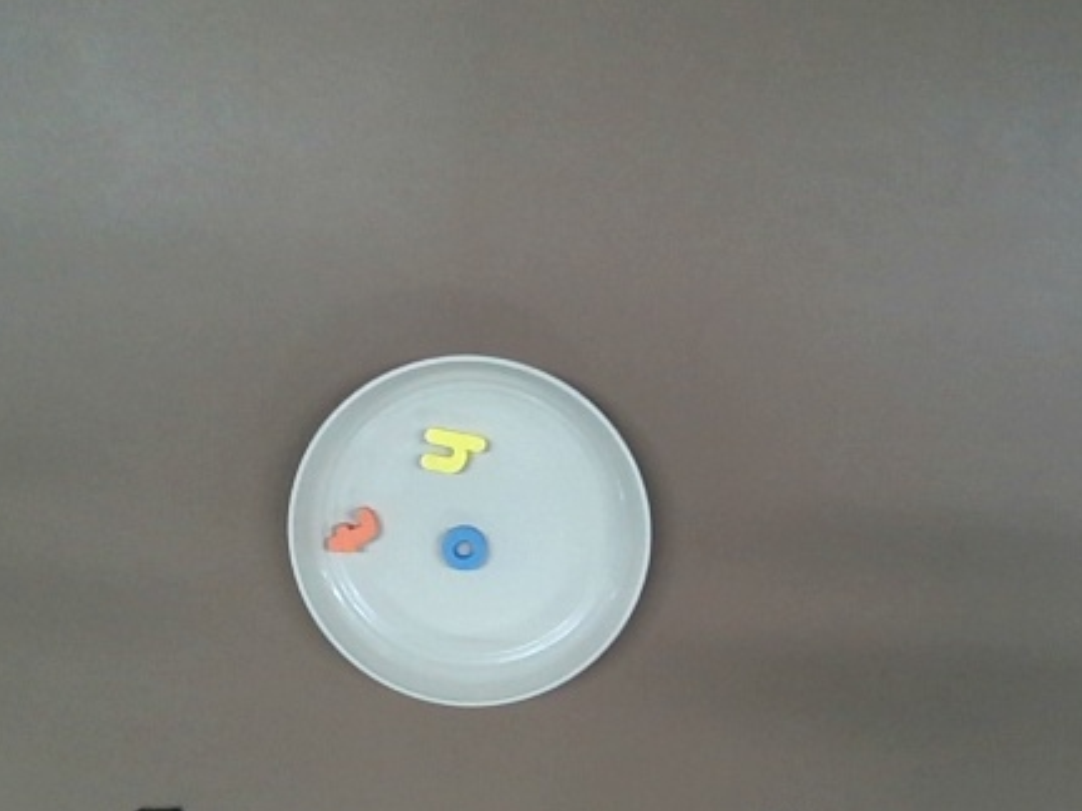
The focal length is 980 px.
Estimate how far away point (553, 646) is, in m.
0.56
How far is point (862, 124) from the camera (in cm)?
50.8
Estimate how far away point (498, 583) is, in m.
0.56
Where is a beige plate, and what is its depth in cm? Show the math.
Position in the image: (520, 618)
Opposite edges: (287, 531), (651, 531)
Size in pixels = 651 - 287 = 364 px
Physical size: about 20.0 cm
Distance from the camera = focal length * physical size / size in pixels = 980 * 20.0 / 364 = 53.8 cm
